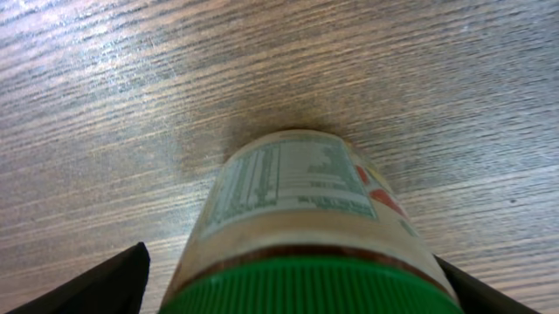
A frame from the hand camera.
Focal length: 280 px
[request] What is the distance that the fingertips are from the lid at [286, 284]?
[reply] 4.8 centimetres
